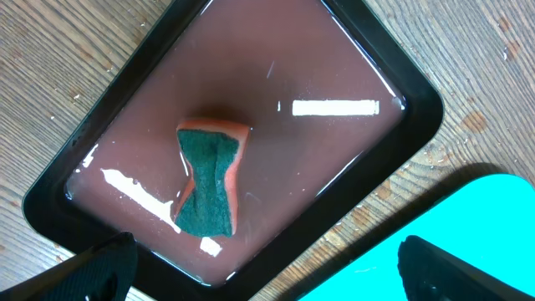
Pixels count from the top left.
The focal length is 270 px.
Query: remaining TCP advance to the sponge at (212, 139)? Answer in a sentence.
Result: Looking down the gripper's axis, the fingertips are behind the sponge at (212, 139) by 10.7 centimetres.
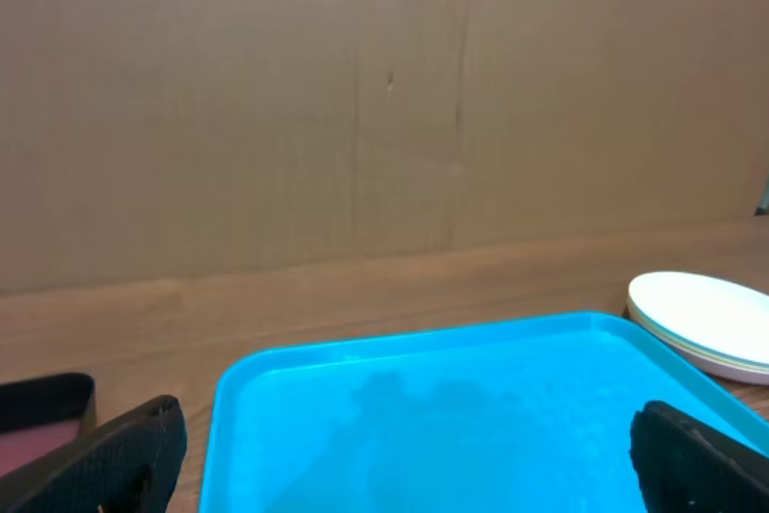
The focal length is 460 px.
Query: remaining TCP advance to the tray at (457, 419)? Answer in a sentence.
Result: Looking down the gripper's axis, the fingertips are behind the tray at (457, 419) by 20.3 centimetres.
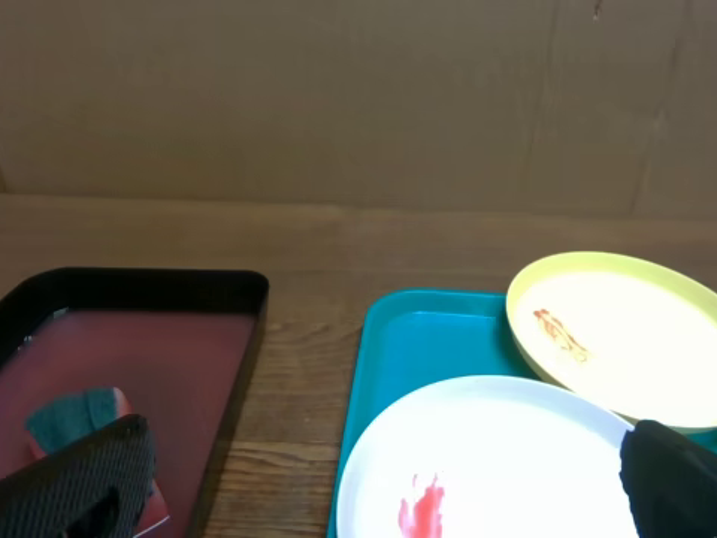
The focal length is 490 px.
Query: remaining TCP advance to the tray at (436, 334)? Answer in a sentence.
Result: Looking down the gripper's axis, the fingertips are behind the tray at (436, 334) by 26.1 centimetres.
